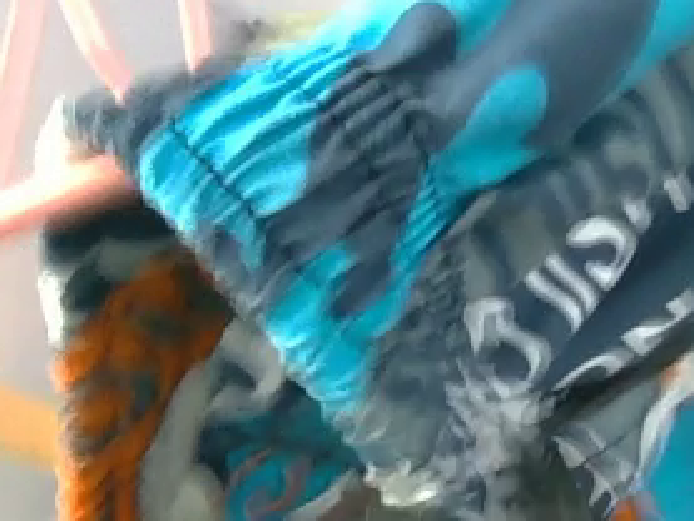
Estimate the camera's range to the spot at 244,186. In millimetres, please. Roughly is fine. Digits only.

99

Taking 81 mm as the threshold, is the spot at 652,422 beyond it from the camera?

yes

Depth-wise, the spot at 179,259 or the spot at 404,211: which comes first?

spot at 404,211

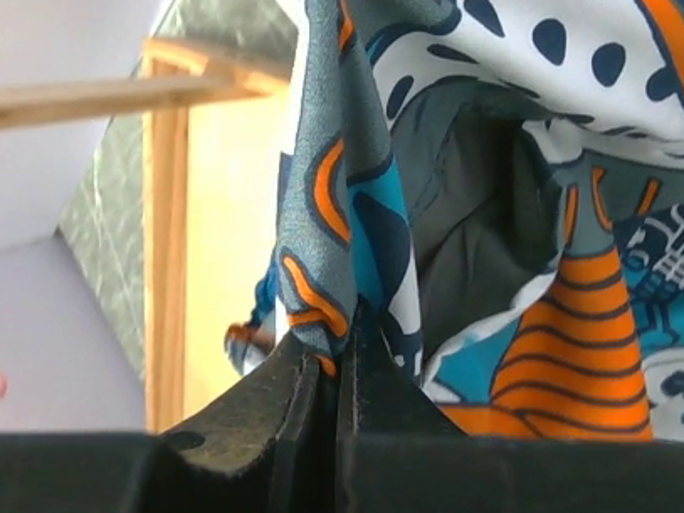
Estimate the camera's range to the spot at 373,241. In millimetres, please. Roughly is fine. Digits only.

139

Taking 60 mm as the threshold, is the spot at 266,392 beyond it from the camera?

yes

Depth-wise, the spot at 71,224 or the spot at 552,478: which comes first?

spot at 552,478

